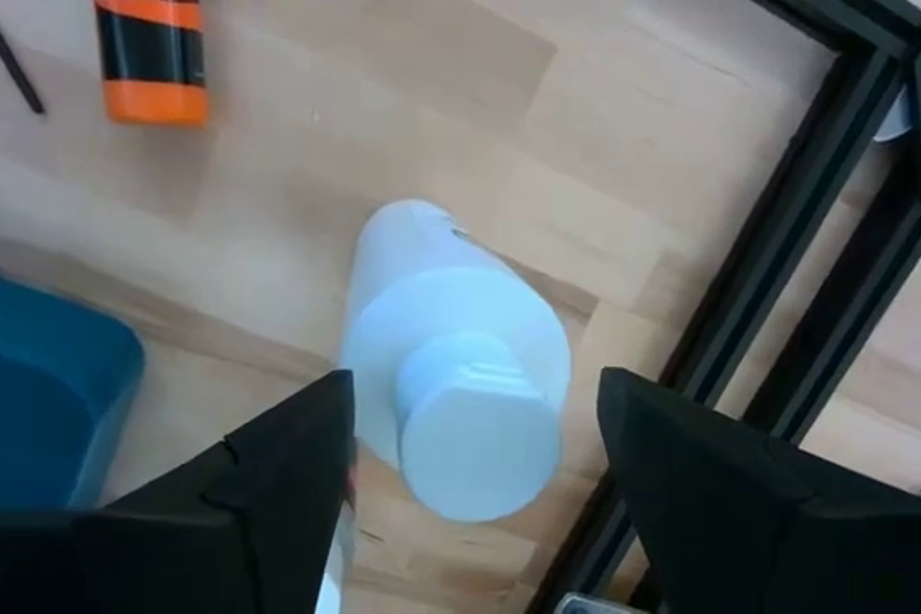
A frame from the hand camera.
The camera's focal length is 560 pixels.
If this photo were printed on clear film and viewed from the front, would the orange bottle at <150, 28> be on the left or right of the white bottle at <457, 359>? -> left
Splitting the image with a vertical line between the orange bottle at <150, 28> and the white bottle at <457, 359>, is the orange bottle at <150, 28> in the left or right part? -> left
